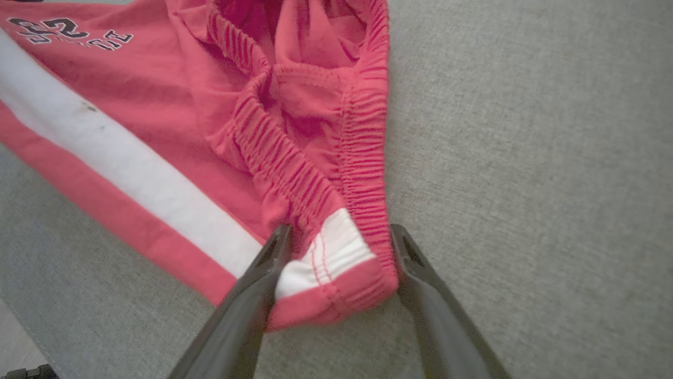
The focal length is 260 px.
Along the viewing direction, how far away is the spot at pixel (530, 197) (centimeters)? About 9.2 cm.
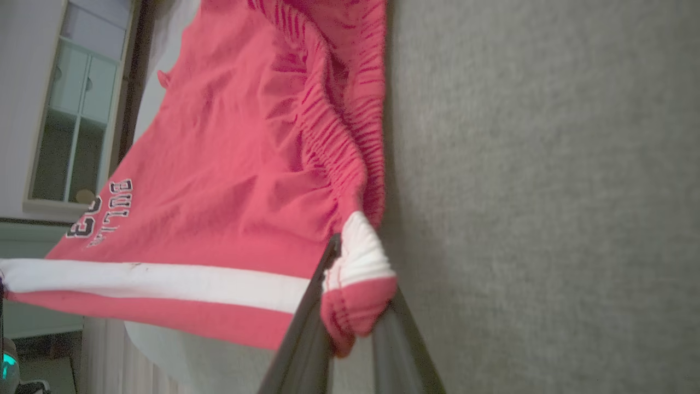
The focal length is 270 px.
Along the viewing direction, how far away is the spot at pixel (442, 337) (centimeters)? About 10.1 cm.
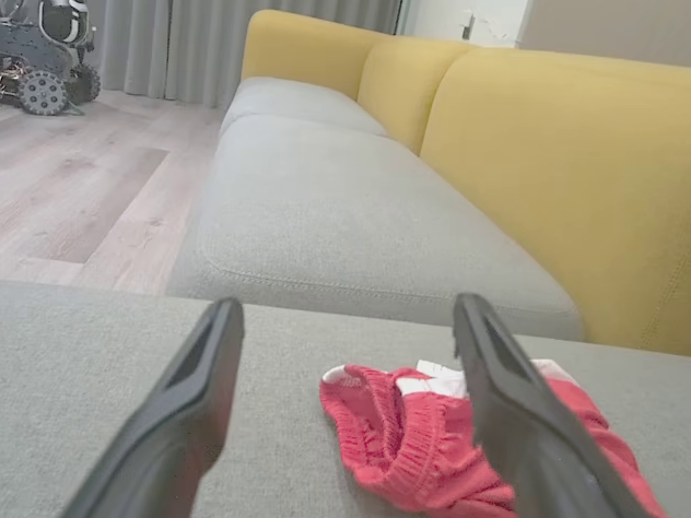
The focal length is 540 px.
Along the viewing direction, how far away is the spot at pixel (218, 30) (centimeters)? About 334.2 cm.
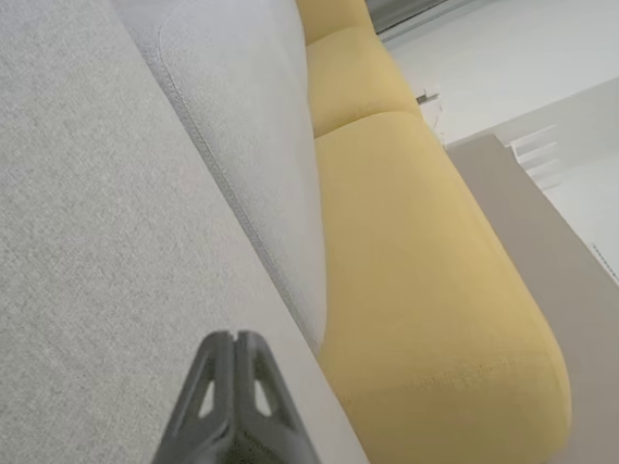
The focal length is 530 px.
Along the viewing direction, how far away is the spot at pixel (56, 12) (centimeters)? About 30.9 cm.
